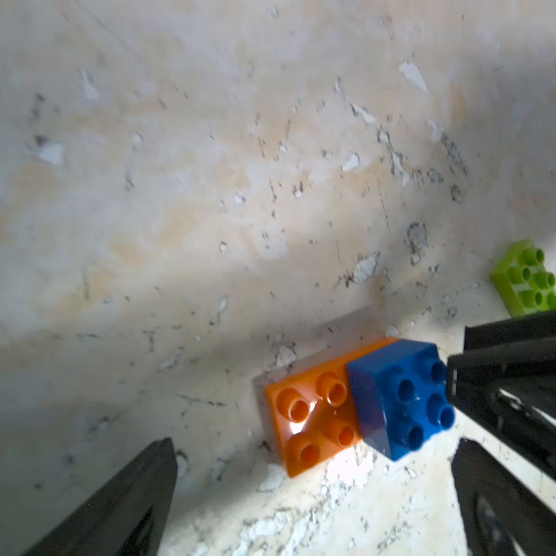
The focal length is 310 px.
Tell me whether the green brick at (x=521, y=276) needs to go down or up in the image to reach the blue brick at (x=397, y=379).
down
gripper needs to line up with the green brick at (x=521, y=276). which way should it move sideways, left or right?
right
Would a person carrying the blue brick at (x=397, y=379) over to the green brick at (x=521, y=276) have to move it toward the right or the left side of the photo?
right
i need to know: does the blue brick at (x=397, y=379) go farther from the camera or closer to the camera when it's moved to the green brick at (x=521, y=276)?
farther
